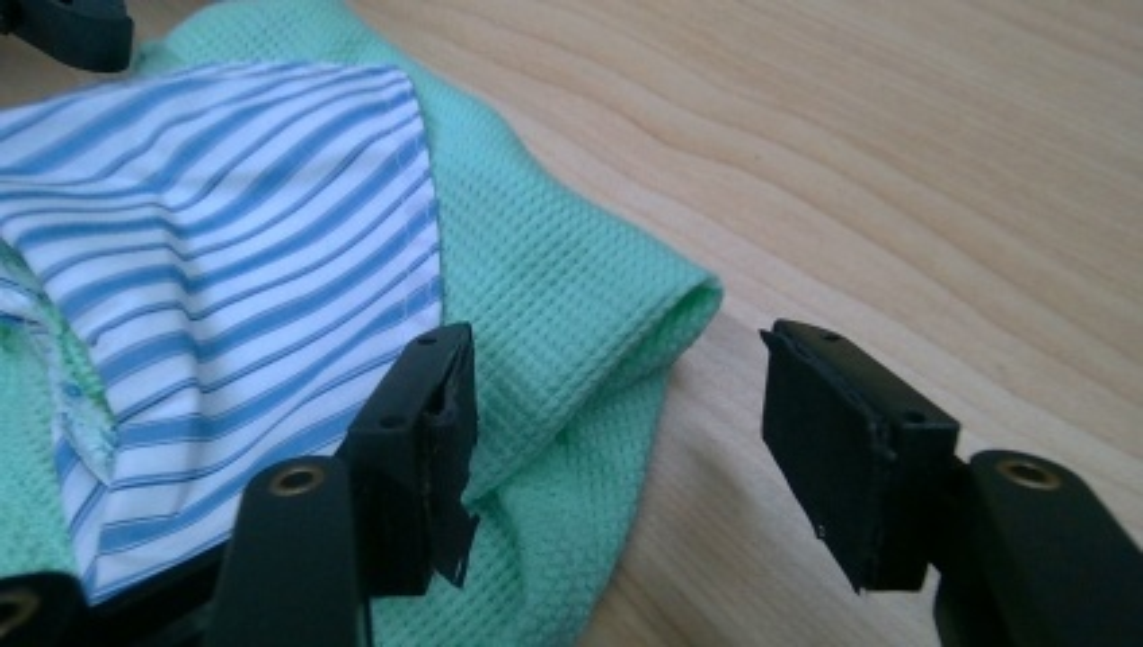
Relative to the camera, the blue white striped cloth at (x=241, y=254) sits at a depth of 12.9 cm.
